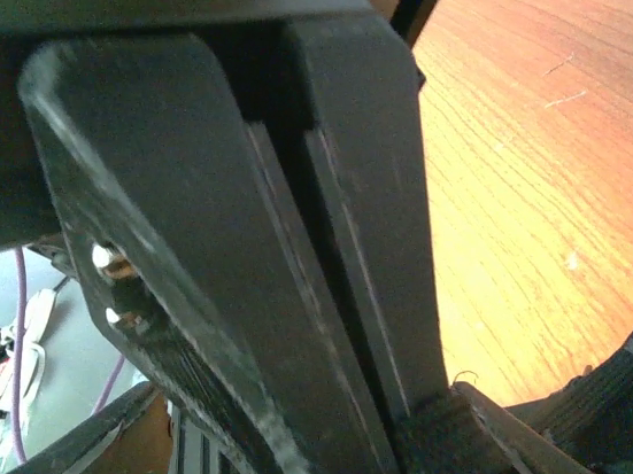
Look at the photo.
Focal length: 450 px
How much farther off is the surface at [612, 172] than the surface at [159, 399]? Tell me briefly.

13.2 centimetres behind.

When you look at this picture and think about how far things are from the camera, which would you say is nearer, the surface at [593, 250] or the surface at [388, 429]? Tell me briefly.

Should be the surface at [388, 429].

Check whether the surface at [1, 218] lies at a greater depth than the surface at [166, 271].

yes

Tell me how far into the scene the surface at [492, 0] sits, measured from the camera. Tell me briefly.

35.0 centimetres from the camera.

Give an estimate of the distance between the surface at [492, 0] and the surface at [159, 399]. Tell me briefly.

About 37.8 centimetres.

